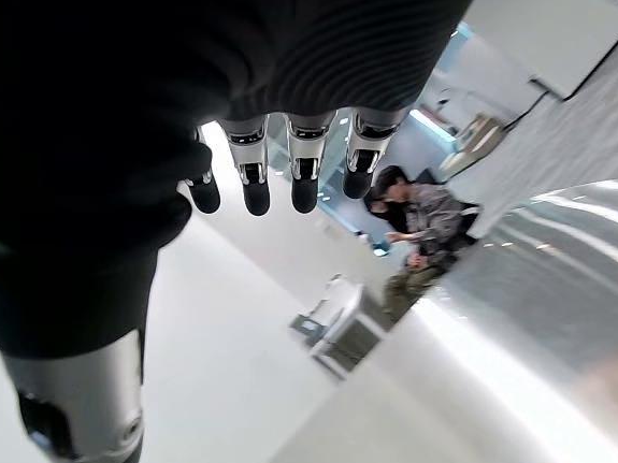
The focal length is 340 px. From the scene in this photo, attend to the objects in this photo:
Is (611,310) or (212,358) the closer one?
(611,310)

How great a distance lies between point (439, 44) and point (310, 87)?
0.028 meters

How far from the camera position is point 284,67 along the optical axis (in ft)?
0.239

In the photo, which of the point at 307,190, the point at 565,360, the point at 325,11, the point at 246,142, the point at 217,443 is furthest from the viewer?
the point at 217,443

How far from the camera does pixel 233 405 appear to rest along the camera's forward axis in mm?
1052

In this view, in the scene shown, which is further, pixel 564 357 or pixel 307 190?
pixel 564 357

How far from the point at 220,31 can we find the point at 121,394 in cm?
6.9

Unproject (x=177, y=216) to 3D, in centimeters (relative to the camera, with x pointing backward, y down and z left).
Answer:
(-6.0, -0.3, 2.4)

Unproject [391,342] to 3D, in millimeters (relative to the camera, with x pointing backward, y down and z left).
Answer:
(-689, 224, -166)

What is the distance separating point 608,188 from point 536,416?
358 mm

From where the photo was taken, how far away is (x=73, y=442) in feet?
0.196

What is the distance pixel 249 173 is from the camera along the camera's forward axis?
15.6 centimetres

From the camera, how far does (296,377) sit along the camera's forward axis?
1.362 meters

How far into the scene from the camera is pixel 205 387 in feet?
3.394

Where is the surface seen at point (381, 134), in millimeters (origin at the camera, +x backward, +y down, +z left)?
(-131, -35, -26)

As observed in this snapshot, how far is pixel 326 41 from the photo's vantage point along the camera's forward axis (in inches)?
2.74

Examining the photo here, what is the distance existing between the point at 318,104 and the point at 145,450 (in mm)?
979

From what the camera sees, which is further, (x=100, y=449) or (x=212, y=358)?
(x=212, y=358)

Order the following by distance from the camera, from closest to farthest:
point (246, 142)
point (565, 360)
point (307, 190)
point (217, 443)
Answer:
point (246, 142) < point (307, 190) < point (565, 360) < point (217, 443)

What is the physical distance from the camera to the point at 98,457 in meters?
0.065

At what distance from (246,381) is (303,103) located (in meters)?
1.241

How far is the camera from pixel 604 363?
0.250 meters
